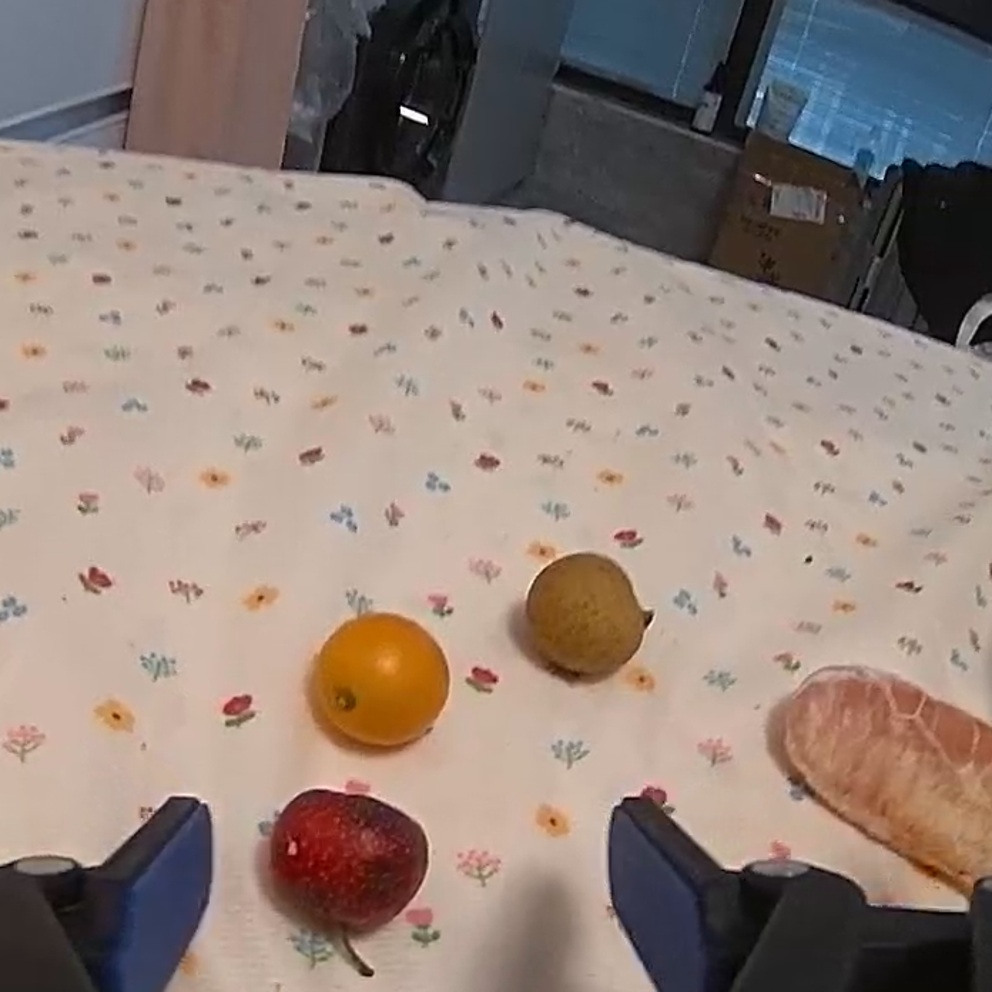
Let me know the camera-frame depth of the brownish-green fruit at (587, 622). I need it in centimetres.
~22.7 centimetres
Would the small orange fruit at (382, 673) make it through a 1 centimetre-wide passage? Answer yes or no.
No
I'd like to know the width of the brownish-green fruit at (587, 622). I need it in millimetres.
~25 millimetres
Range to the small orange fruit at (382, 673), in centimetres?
~19.8 centimetres
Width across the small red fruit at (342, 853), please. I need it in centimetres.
~2.5 centimetres
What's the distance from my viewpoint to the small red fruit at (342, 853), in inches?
~6.3 inches
